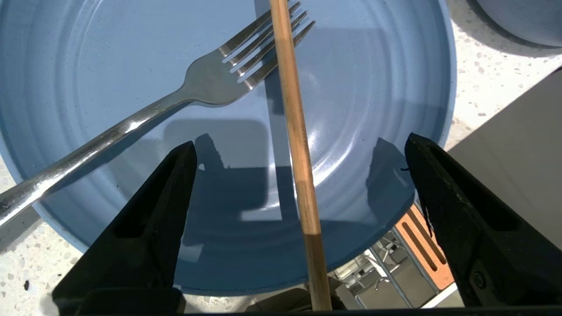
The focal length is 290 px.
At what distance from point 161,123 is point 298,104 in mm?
71

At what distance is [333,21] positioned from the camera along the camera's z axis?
0.475 feet

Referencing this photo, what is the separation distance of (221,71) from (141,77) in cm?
3.9

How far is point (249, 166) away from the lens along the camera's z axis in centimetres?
13.9

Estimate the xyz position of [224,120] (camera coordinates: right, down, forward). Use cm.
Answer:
(-2.7, -2.0, 14.0)

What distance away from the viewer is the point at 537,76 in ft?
0.51

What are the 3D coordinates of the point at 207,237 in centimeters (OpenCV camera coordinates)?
(-3.3, 3.5, 13.1)

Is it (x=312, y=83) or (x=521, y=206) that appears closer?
(x=312, y=83)

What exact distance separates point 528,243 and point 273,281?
85 millimetres

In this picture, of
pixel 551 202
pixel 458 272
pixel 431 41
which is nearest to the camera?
pixel 458 272

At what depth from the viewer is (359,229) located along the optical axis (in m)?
0.12

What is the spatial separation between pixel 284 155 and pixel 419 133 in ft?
0.21

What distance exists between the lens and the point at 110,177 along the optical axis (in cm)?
13.2

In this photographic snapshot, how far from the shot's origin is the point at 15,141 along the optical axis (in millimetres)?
113

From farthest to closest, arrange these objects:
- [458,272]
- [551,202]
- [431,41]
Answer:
1. [551,202]
2. [431,41]
3. [458,272]

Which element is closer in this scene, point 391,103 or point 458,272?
point 458,272

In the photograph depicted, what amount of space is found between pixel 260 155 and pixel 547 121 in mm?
425

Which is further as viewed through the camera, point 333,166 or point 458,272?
point 333,166

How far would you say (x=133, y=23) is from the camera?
5.54 inches

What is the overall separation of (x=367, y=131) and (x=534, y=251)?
8.7cm

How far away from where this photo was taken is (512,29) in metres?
0.15

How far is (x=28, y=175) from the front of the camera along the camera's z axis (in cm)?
11.3

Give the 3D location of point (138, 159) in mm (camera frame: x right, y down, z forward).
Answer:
(-67, -1, 136)
